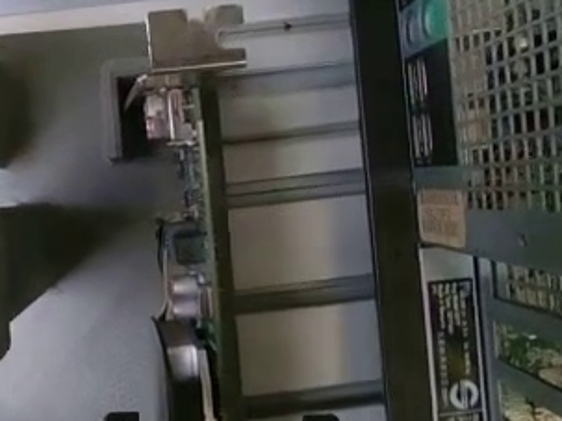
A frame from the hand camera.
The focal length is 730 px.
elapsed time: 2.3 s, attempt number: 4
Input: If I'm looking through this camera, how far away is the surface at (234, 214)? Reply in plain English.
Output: The depth is 0.270 m.
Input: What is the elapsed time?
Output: The elapsed time is 2.3 s.
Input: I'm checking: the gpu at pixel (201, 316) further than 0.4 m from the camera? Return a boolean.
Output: false
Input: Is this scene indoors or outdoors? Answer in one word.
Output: Indoors
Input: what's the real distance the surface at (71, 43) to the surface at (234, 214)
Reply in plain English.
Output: Looks like 0.086 m.
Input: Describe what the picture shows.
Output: A thin circuit board with a metal bracket stands on edge over a grey surface, beside a dark slotted frame and a metal mesh panel.
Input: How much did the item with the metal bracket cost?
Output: Can't tell from the photo.
